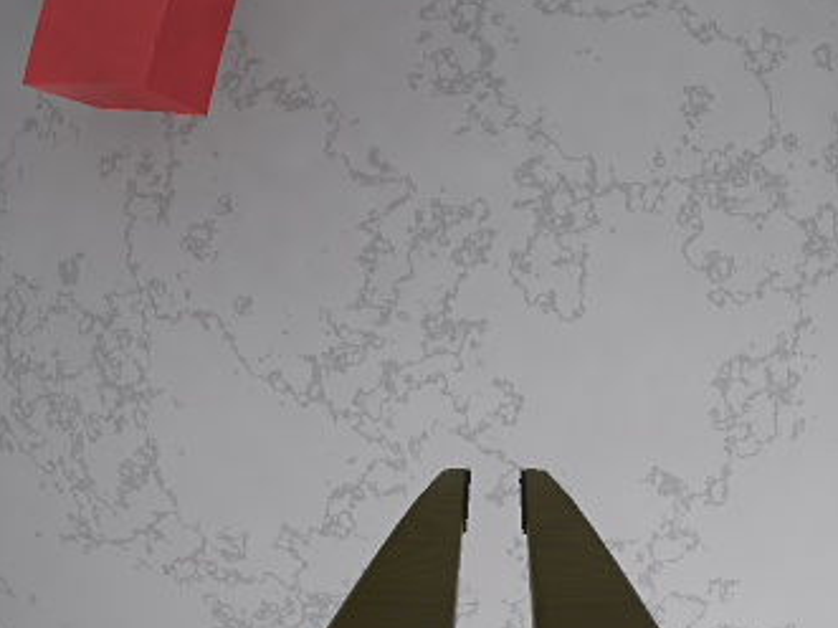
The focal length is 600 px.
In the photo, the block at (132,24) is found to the left of the gripper.
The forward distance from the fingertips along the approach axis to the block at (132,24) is 0.067 m.
